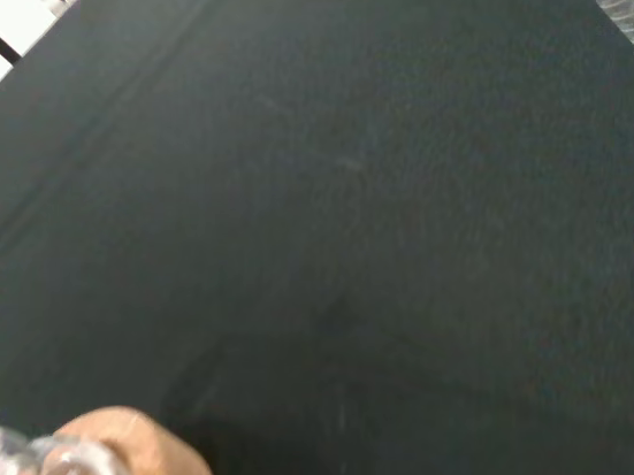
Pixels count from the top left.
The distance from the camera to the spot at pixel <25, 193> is 48 centimeters.
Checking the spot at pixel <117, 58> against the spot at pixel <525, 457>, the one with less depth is the spot at pixel <525, 457>.
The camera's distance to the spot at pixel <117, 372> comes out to 31 centimeters.
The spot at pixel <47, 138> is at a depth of 52 centimeters.
